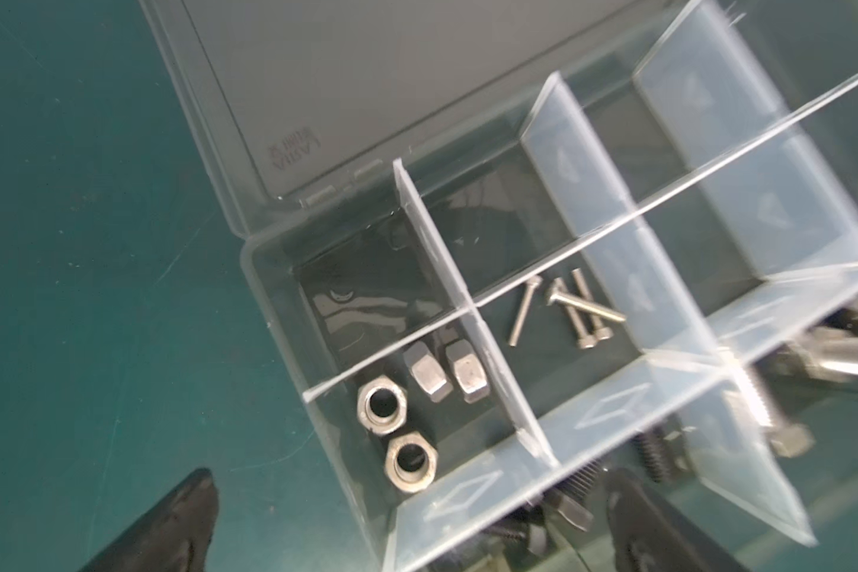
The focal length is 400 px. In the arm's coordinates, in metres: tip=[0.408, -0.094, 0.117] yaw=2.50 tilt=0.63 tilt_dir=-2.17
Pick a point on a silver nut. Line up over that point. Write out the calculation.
Silver nut: pixel (382, 399)
Going straight down, the gripper lands at: (411, 418)
Gap right in the picture ≈ -0.014 m
Gap up in the picture ≈ 0.009 m
Picture right, in the arm's axes = (cos(yaw), sin(yaw)) = (cos(2.50), sin(2.50)) = (-0.801, 0.598)
Picture up, in the arm's axes = (-sin(yaw), cos(yaw)) = (-0.598, -0.801)
Move = gap right × picture right + gap up × picture up = -0.014 × (-0.801, 0.598) + 0.009 × (-0.598, -0.801) = (0.006, -0.016) m
Target = tip + move = (0.408, -0.094) + (0.006, -0.016) = (0.414, -0.110) m
Length of the move = √(0.006² + (-0.016)²) = 0.017 m
Already lined up (within 0.02 m)? 0.017 < 0.02, so yes
